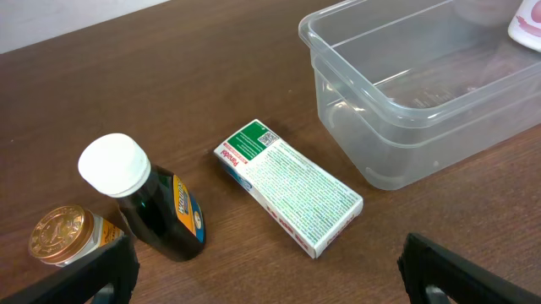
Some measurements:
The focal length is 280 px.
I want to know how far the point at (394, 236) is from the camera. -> 0.202 m
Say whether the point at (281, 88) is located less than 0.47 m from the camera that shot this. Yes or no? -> Yes
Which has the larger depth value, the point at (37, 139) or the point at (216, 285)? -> The point at (37, 139)
